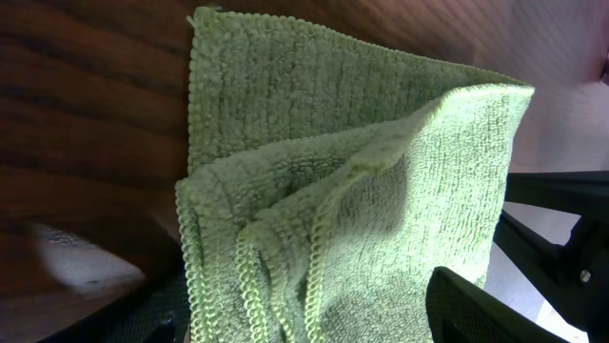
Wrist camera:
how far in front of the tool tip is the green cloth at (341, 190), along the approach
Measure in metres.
0.006
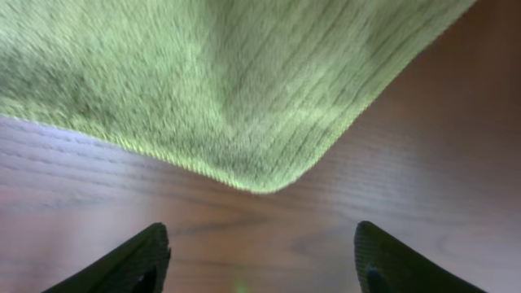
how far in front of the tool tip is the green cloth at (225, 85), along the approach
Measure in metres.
0.062
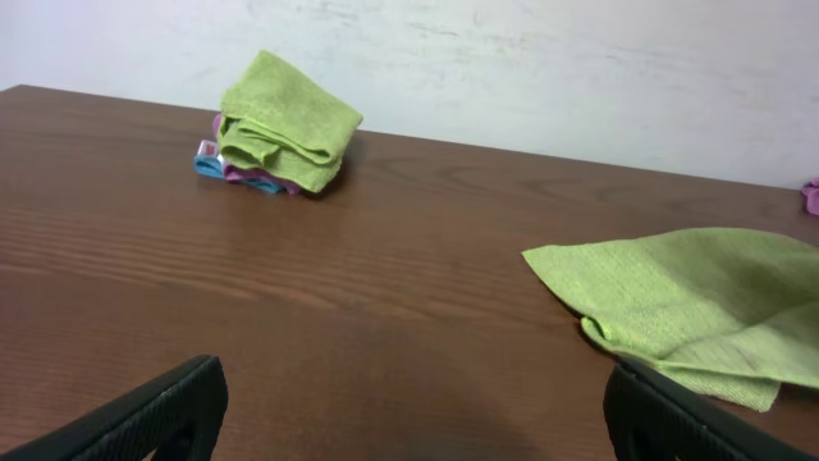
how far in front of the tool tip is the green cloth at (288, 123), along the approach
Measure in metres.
0.344
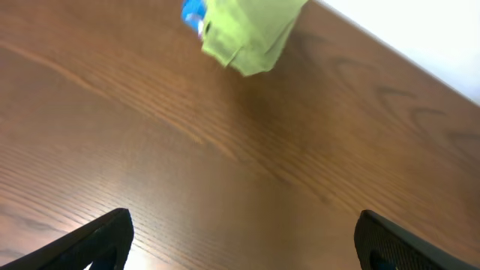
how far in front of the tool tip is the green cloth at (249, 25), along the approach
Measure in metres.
0.312
